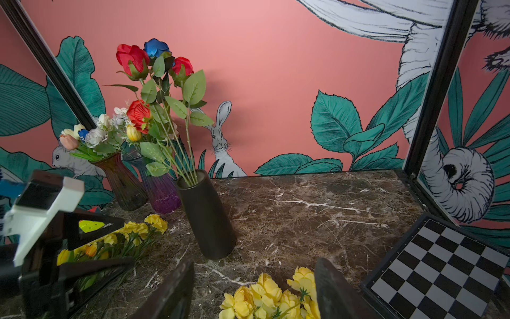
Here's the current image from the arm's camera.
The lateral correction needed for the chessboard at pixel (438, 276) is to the right.
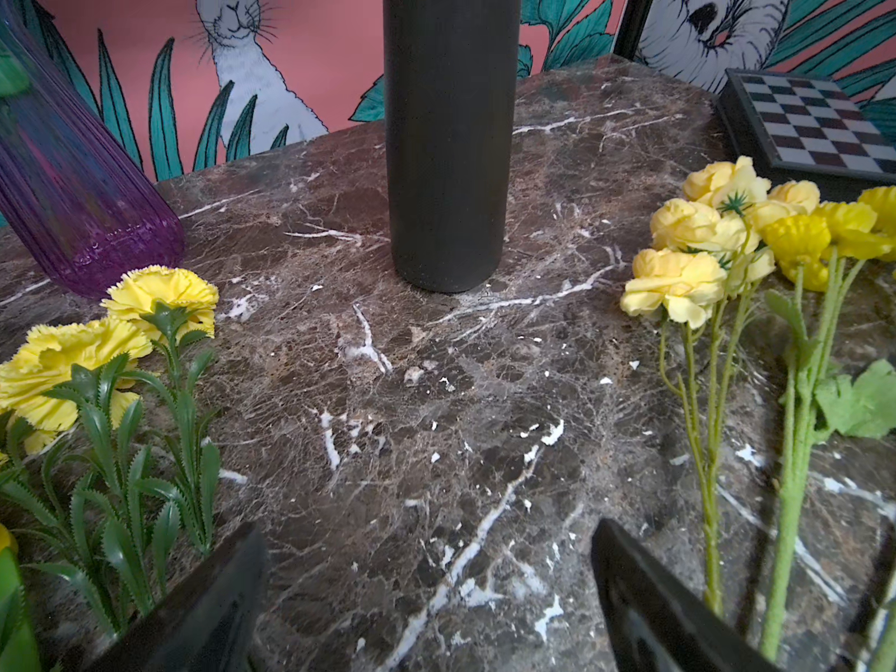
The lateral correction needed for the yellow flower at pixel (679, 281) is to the right.
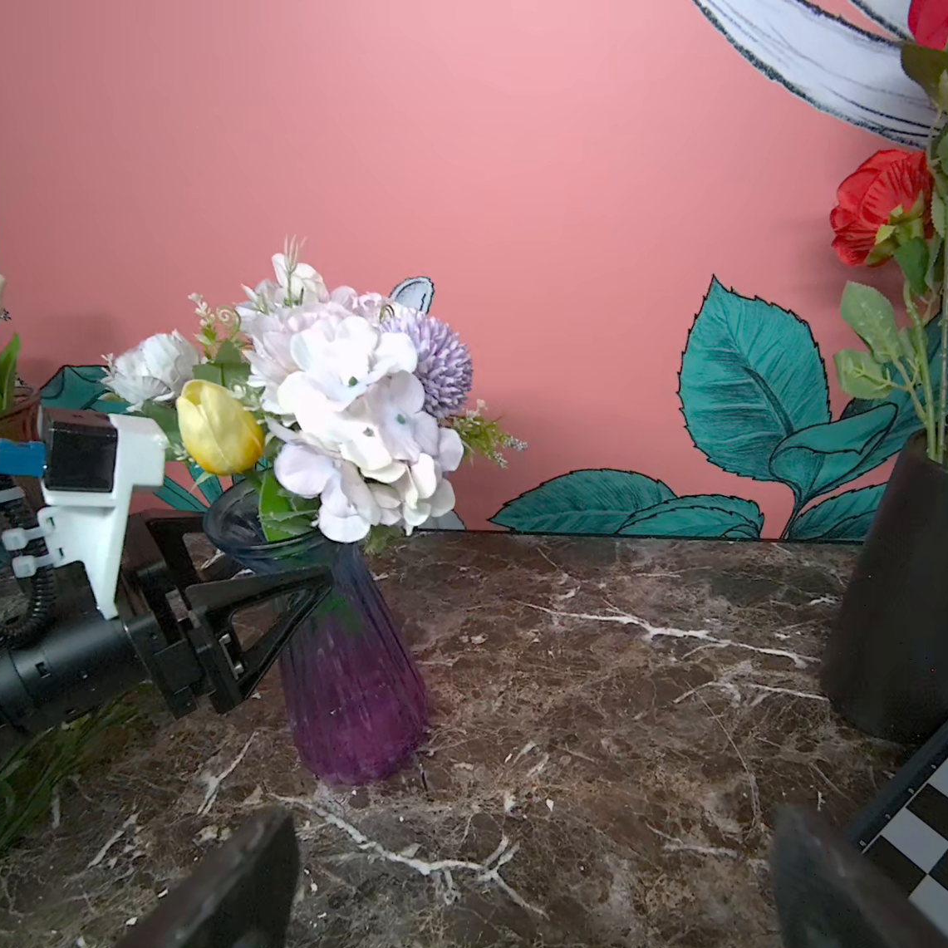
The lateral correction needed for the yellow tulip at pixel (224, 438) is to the left.
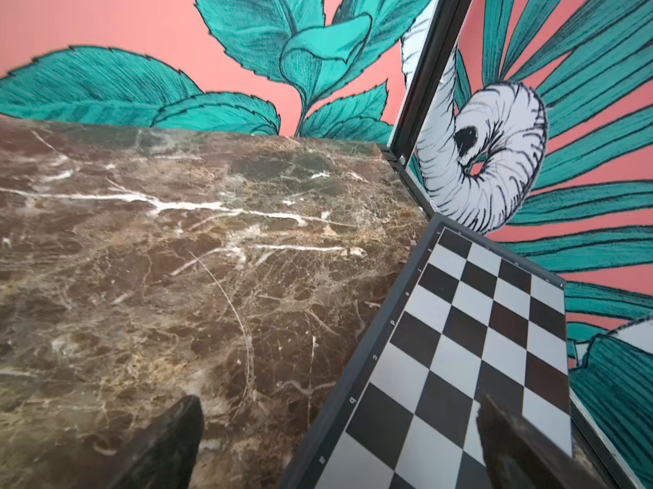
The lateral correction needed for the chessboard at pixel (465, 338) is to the right.
